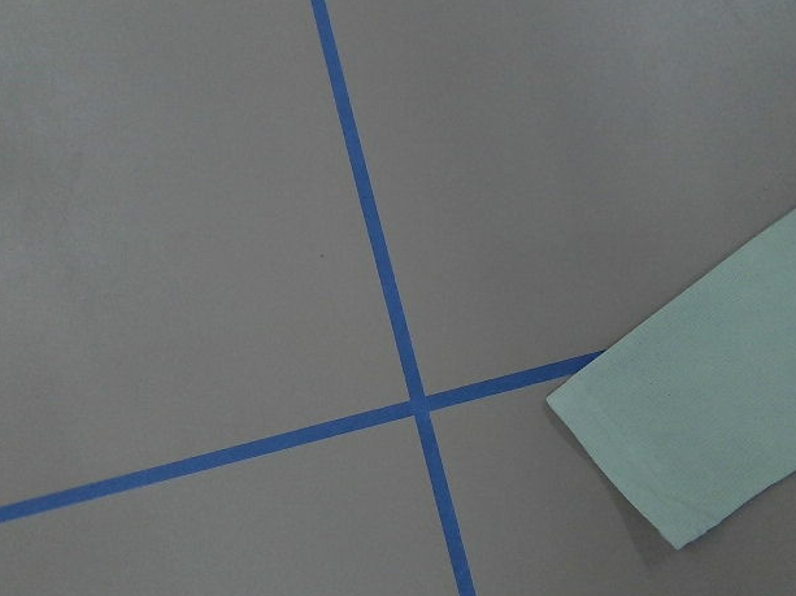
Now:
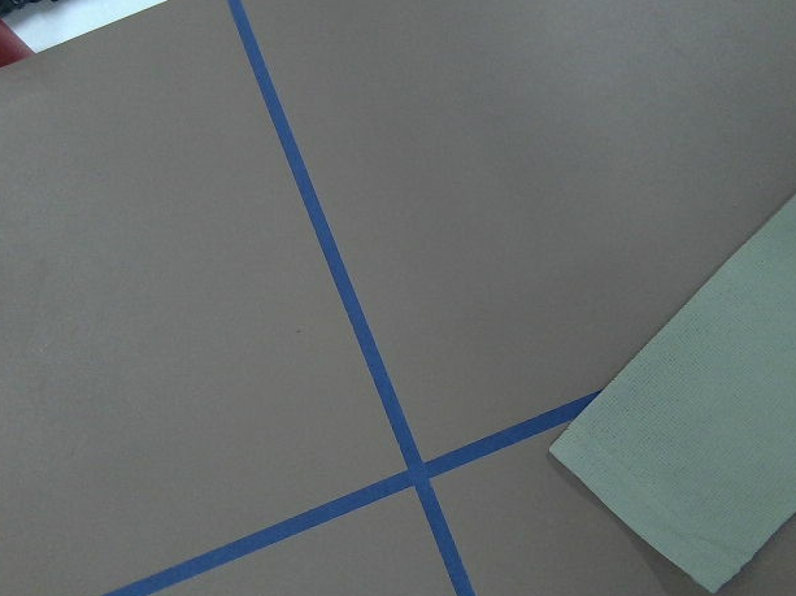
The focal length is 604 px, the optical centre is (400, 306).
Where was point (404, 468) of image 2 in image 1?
[407, 398]
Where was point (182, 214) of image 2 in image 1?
[219, 125]
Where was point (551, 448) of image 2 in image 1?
[548, 398]
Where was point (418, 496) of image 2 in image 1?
[417, 426]
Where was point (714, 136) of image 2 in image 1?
[760, 116]
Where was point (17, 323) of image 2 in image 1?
[50, 212]
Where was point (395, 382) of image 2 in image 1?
[409, 317]
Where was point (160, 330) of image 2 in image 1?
[188, 237]
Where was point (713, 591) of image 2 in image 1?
[677, 548]
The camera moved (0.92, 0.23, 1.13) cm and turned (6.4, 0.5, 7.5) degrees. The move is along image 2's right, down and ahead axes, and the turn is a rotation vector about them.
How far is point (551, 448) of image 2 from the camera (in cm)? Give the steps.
Same point in image 1: (548, 398)
Lens distortion: small
Corrected for the turn = (548, 398) rotated by (-6.4, -0.5, -7.5) degrees = (561, 448)
Disparity in x = 561 − 551 = 10 px
Pixels from centre = 561 − 400 = 161 px
Depth = (focal length × move right − pixels from centre × move ahead) ÷ disparity = (604 × 0.92 − 161 × 1.13) ÷ 10 = (555.68 − 181.93) ÷ 10 = 373.75 ÷ 10 = 37.4 cm
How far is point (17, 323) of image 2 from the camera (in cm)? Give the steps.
Same point in image 1: (50, 212)
Lens distortion: small
Corrected for the turn = (50, 212) rotated by (-6.4, -0.5, -7.5) degrees = (40, 326)
Disparity in x = 40 − 17 = 23 px
Pixels from centre = 40 − 400 = -360 px
Depth = (focal length × move right − pixels from centre × move ahead) ÷ disparity = (604 × 0.92 − (-360) × 1.13) ÷ 23 = (555.68 − (-406.8)) ÷ 23 = 962.48 ÷ 23 = 41.8 cm
